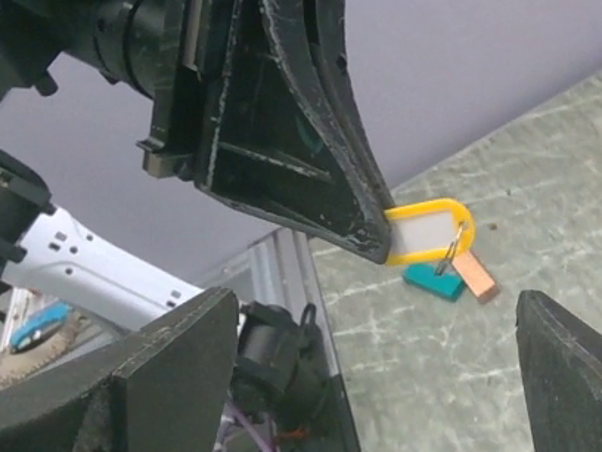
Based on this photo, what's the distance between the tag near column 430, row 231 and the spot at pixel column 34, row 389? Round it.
0.17 m
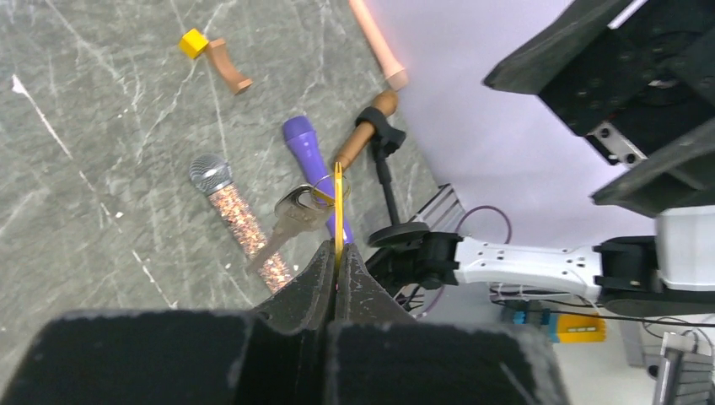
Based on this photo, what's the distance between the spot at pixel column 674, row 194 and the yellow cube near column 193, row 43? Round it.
0.54 m
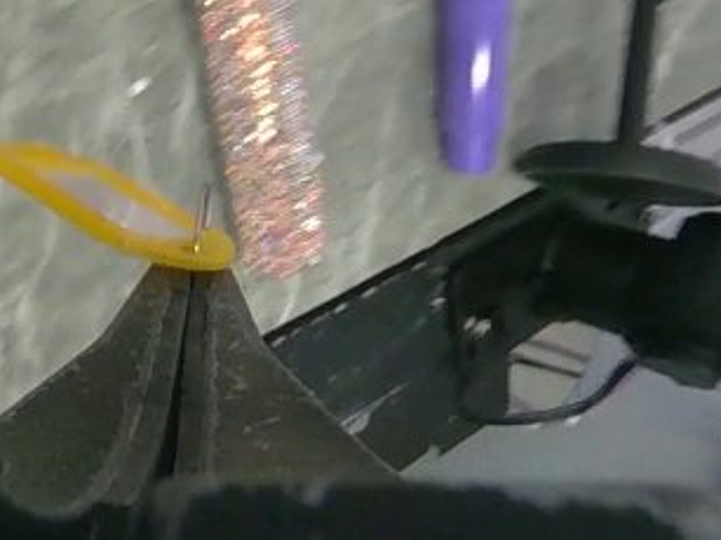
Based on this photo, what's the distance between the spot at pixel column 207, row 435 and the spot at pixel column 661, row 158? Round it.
0.50 m
